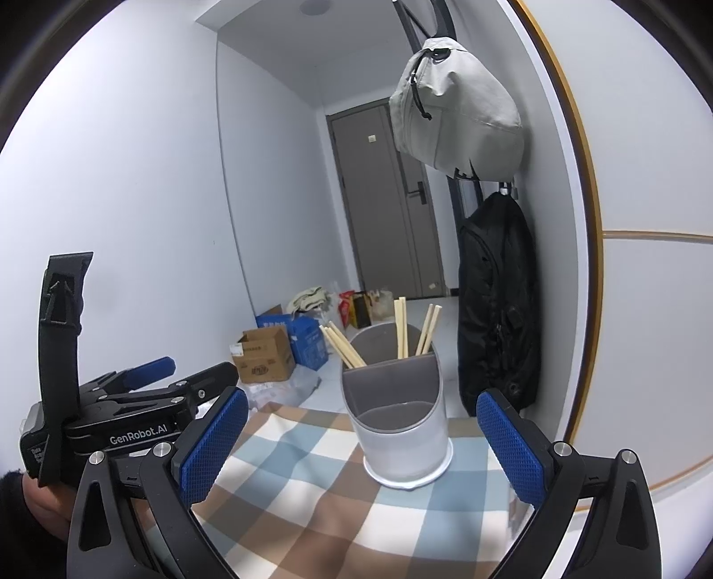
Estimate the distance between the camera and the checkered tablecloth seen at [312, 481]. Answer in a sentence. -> The depth of the checkered tablecloth seen at [312, 481] is 31.0 centimetres.
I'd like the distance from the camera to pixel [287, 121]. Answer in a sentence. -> The camera is separated from pixel [287, 121] by 182.2 centimetres.
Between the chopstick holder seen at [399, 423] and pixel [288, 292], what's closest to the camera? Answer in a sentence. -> Comparing how far the chopstick holder seen at [399, 423] and pixel [288, 292] are from the camera, the nearer is the chopstick holder seen at [399, 423].
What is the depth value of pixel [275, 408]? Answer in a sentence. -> Seen from the camera, pixel [275, 408] lies at a depth of 50.1 centimetres.
